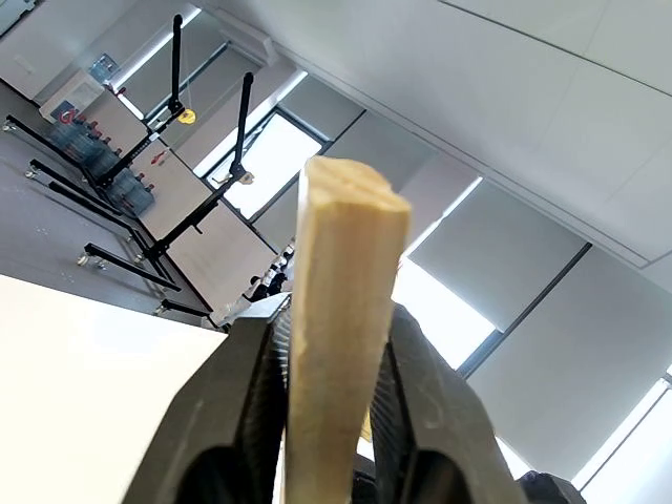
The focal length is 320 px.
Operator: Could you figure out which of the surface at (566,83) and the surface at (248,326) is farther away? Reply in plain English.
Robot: the surface at (566,83)
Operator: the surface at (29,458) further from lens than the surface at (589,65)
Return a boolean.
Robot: false
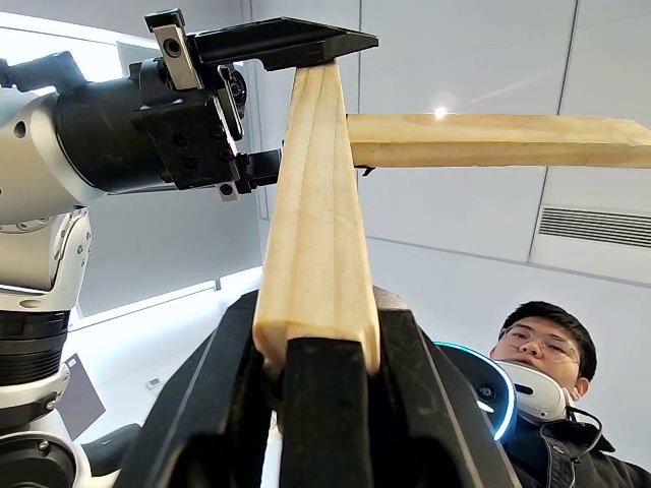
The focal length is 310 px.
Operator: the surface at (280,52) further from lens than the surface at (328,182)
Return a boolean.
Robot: true
